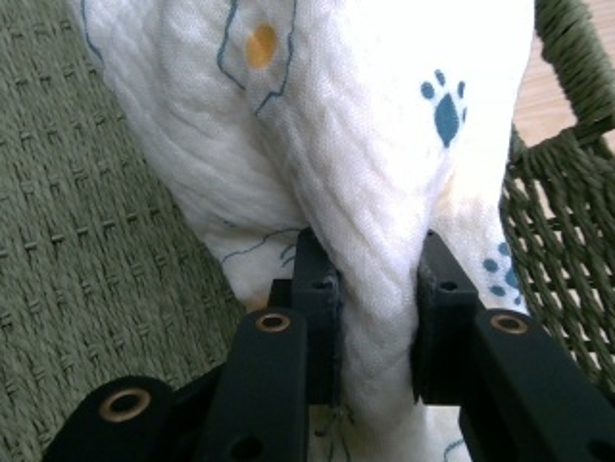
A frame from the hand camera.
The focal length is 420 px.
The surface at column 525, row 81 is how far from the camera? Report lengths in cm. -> From the lens, the surface at column 525, row 81 is about 27.8cm away.
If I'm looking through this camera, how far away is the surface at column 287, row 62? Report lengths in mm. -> The depth of the surface at column 287, row 62 is 77mm.
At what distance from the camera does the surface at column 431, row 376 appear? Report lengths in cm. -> The surface at column 431, row 376 sits 7.9cm from the camera.
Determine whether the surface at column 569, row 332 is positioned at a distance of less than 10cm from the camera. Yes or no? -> No.
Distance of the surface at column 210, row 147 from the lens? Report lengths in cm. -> In this image, the depth of the surface at column 210, row 147 is roughly 9.3cm.
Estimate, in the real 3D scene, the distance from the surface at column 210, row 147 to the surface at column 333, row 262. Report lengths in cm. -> The surface at column 333, row 262 lies at a distance from the surface at column 210, row 147 of about 3.7cm.
